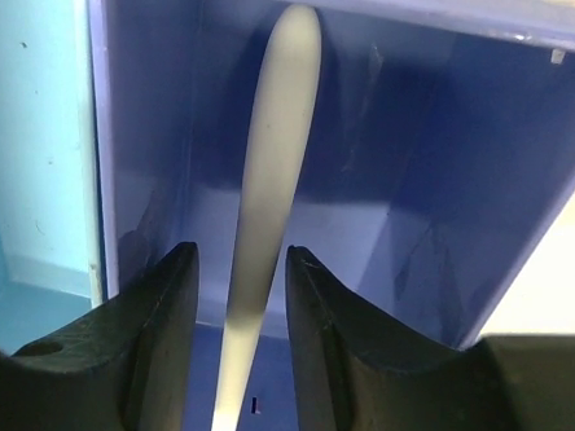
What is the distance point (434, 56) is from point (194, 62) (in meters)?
0.065

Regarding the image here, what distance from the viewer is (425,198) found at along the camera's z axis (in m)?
0.138

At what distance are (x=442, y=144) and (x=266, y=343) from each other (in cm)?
12.1

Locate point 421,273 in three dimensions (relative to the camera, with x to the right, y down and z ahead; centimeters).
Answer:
(3.3, 1.5, 13.2)

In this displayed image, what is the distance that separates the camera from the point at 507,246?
0.302 feet

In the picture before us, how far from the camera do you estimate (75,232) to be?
0.189 meters

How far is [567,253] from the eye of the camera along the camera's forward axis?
18.1 centimetres

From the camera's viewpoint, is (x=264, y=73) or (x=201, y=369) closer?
(x=264, y=73)

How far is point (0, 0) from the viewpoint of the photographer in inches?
5.29

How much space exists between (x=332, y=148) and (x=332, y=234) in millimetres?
35

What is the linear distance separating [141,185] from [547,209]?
0.074m

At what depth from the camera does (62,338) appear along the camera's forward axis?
0.253ft

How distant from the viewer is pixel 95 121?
79 millimetres

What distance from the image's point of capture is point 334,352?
7.6 centimetres

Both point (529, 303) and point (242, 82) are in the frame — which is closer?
point (242, 82)

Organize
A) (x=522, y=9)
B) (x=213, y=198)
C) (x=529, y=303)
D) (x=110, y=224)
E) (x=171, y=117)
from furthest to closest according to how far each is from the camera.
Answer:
(x=529, y=303)
(x=213, y=198)
(x=171, y=117)
(x=110, y=224)
(x=522, y=9)

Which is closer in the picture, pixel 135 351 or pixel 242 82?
pixel 135 351

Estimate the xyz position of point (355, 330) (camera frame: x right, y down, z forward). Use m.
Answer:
(0.011, 0.019, 0.086)

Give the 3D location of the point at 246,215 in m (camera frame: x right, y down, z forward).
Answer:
(-0.011, 0.000, 0.132)

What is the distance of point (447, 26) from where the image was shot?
6.5 cm

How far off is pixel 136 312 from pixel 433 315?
2.64 inches

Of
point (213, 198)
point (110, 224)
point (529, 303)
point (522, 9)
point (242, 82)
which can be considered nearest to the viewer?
point (522, 9)
